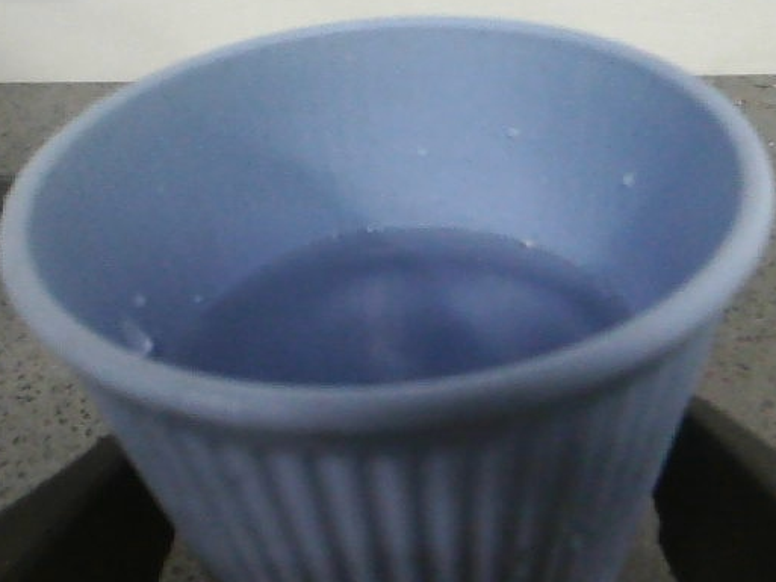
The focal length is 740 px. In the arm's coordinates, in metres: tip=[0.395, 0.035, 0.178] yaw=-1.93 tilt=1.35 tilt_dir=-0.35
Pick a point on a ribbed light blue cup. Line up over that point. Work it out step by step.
Ribbed light blue cup: at (469, 502)
Going straight down, the gripper lands at: (427, 454)
Error right in the picture ≈ 0.005 m
Error up in the picture ≈ -0.040 m
Picture right, in the arm's axes = (cos(yaw), sin(yaw)) = (cos(-1.93), sin(-1.93)) = (-0.352, -0.936)
Picture up, in the arm's axes = (-sin(yaw), cos(yaw)) = (0.936, -0.352)
Move = error right · picture right + error up · picture up = 0.005 · (-0.352, -0.936) + (-0.040) · (0.936, -0.352) = (-0.039, 0.009) m
Goal = tip + move = (0.395, 0.035) + (-0.039, 0.009) = (0.356, 0.044) m
Distance to move = √((-0.039)² + 0.009²) = 0.040 m
Already lined up (within 0.02 m)? 0.040 ≥ 0.02, so no
